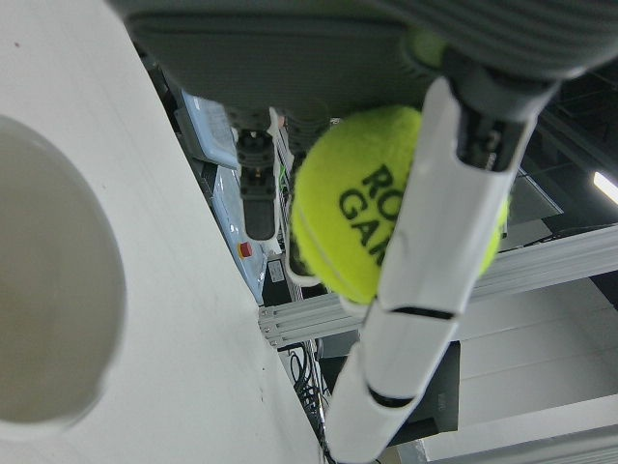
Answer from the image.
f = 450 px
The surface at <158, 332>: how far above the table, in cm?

0.0 centimetres

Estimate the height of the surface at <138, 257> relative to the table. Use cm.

0.0 centimetres

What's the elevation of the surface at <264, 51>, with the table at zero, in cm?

17.7 centimetres

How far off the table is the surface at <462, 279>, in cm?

20.2 centimetres

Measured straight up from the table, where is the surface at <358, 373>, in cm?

17.8 centimetres

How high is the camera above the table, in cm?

18.6 centimetres

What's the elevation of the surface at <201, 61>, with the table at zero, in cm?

16.6 centimetres

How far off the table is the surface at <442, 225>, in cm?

20.0 centimetres

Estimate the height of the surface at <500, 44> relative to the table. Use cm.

20.9 centimetres

